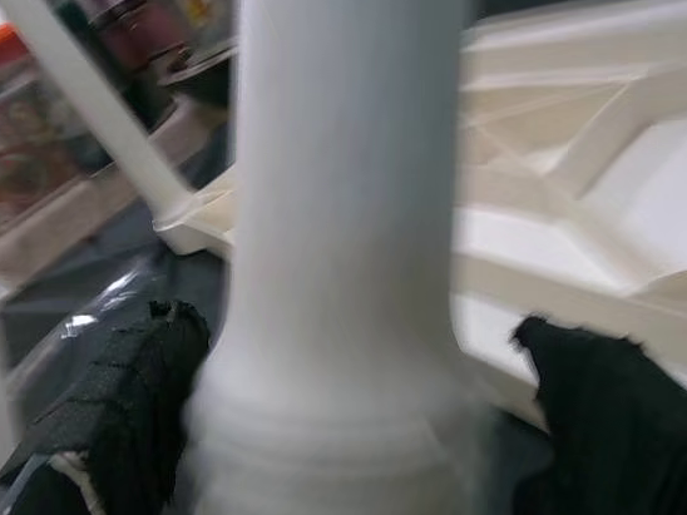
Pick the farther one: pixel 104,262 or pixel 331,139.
pixel 104,262
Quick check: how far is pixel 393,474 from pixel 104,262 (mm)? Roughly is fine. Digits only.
604
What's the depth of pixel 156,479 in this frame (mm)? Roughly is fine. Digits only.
72
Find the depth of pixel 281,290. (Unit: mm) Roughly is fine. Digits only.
73
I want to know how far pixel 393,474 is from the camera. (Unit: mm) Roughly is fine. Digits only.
69
